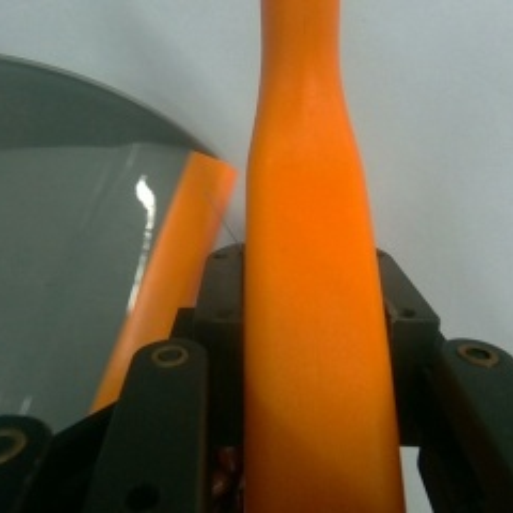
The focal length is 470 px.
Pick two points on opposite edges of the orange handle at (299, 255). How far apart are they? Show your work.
Real size ≈ 2.2 cm
Opposite edges: (246, 257), (374, 254)
Size in pixels = √((374 - 246)² + (257 - 254)²) = 128 px
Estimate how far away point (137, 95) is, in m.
0.178
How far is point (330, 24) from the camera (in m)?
0.096
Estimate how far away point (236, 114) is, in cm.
17.3
